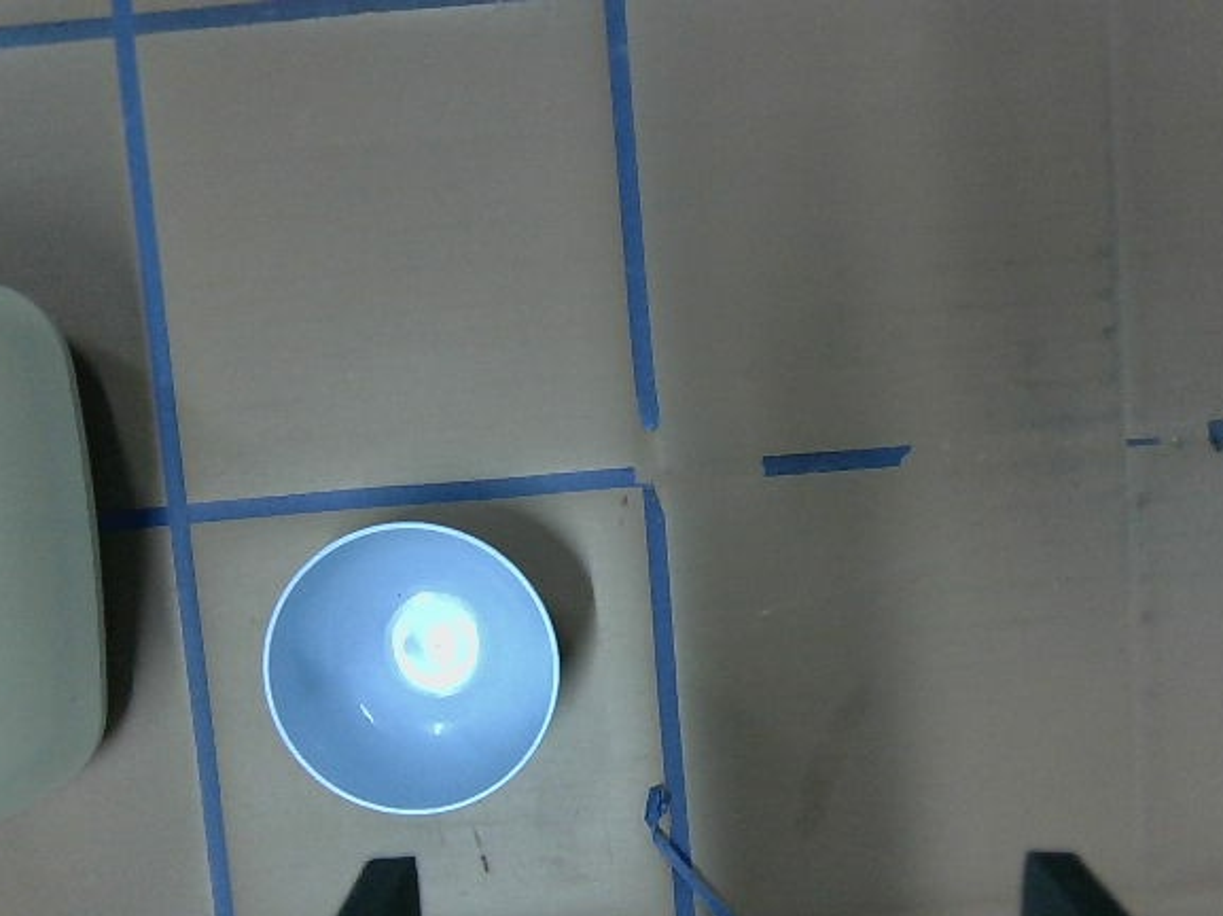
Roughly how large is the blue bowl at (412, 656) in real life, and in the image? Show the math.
True size ~ 13.7 cm
Edges: (263, 668), (558, 668)
Size in pixels = 558 - 263 = 295 px
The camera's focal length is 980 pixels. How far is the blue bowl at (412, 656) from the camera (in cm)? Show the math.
Distance = focal length * true size / size in pixels = 980 * 13.7 / 295 = 45.5 cm
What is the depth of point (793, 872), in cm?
50.9
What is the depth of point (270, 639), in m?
0.454
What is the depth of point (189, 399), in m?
0.492
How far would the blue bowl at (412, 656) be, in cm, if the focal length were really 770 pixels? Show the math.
Distance = focal length * true size / size in pixels = 770 * 13.7 / 295 = 35.8 cm
